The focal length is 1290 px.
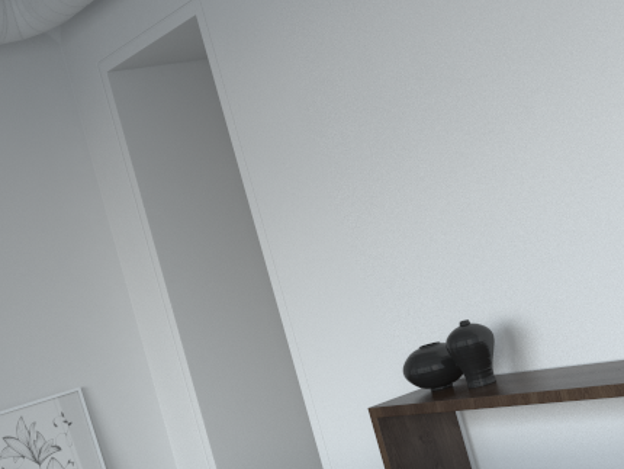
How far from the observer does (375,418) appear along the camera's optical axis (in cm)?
483

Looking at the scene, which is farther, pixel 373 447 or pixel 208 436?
pixel 208 436

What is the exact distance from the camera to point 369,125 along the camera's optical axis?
5161 mm

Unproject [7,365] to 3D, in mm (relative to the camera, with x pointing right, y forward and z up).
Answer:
(-1567, 6527, -675)

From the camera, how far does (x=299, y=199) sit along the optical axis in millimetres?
5619

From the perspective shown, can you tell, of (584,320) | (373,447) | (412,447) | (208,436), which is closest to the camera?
(584,320)

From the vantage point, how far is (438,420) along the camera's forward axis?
499 cm

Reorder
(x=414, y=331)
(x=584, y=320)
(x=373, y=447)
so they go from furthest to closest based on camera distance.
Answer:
(x=373, y=447) > (x=414, y=331) > (x=584, y=320)

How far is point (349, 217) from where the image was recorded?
17.7 ft

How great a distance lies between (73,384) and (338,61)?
99.0 inches

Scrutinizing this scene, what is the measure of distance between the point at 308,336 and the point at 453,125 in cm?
141

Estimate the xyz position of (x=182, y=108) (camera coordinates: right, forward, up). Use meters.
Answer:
(-0.70, 6.94, 0.68)

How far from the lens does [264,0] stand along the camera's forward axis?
5516 mm

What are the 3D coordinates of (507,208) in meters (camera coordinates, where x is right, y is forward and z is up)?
(0.69, 4.68, 0.09)

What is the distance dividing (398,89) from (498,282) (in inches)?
32.8

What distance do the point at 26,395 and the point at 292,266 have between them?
1.74 m

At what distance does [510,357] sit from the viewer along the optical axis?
4823 millimetres

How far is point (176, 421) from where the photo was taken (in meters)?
6.89

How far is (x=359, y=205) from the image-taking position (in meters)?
5.31

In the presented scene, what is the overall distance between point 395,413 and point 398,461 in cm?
23

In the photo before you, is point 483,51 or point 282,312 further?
point 282,312

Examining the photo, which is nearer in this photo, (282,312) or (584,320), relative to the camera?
(584,320)

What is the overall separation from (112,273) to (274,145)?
1.70 meters
